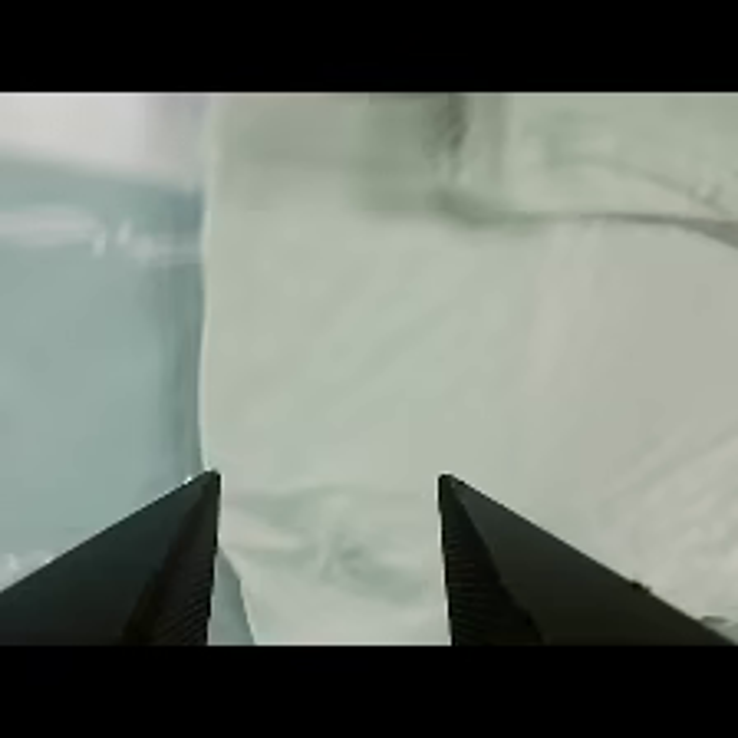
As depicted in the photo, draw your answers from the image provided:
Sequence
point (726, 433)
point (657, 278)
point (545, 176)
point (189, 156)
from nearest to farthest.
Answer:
1. point (189, 156)
2. point (545, 176)
3. point (657, 278)
4. point (726, 433)

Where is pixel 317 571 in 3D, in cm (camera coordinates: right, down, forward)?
(-1.0, 7.6, 31.6)

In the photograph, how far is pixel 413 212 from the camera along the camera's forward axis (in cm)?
25.8

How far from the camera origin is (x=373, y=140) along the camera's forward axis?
0.785 ft

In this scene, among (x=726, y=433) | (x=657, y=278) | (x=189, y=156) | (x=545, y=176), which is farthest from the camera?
(x=726, y=433)

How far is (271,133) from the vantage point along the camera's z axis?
8.84 inches

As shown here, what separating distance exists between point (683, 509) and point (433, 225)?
250 millimetres

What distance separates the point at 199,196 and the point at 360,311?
2.75 inches

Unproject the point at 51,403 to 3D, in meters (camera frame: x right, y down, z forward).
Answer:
(-0.086, 0.006, 0.233)

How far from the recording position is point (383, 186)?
0.248 m

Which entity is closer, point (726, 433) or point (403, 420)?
point (403, 420)

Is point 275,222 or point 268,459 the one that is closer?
point 275,222

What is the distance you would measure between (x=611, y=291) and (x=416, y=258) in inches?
3.79

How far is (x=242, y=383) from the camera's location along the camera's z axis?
26.0cm

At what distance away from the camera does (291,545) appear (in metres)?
0.303

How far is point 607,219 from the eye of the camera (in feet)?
0.974

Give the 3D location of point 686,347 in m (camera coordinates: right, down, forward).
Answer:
(0.155, -0.015, 0.357)

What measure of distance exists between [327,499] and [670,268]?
0.169 metres

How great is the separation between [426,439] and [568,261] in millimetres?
86

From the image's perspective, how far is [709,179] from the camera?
0.311 metres

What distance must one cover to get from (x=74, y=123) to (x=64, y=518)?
4.84 inches

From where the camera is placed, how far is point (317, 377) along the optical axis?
27.2 centimetres

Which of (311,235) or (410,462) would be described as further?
(410,462)
